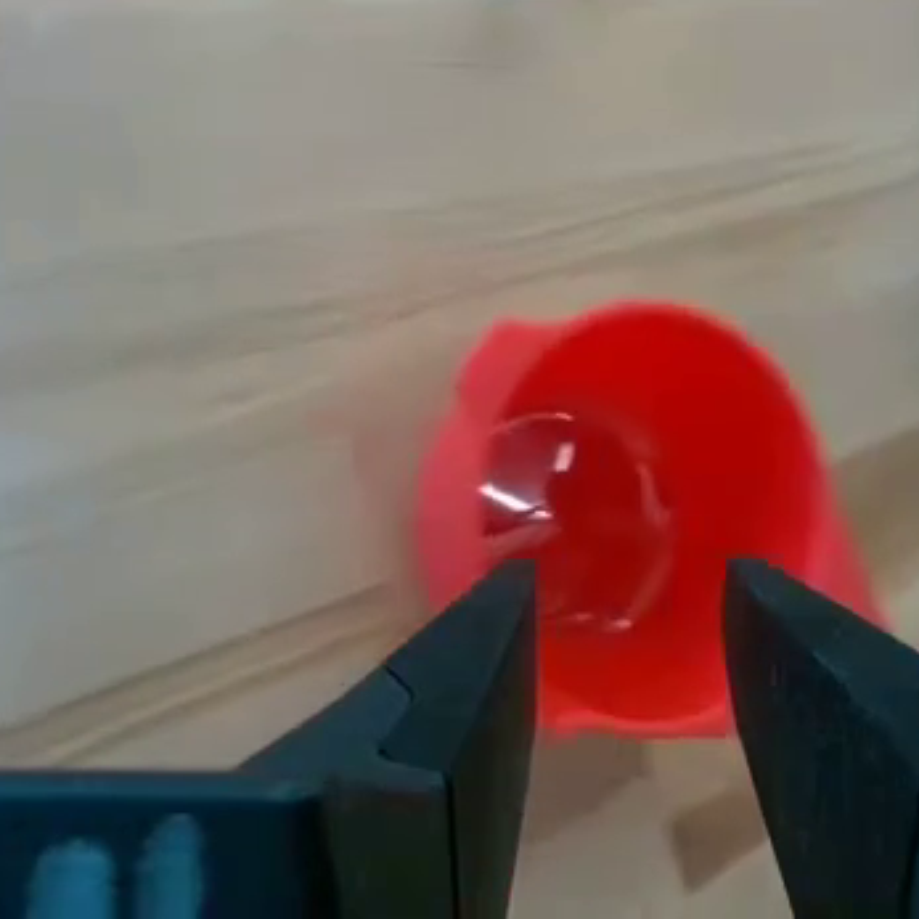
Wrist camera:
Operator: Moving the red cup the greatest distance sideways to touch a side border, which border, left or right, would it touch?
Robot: left
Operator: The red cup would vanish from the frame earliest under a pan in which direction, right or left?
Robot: left
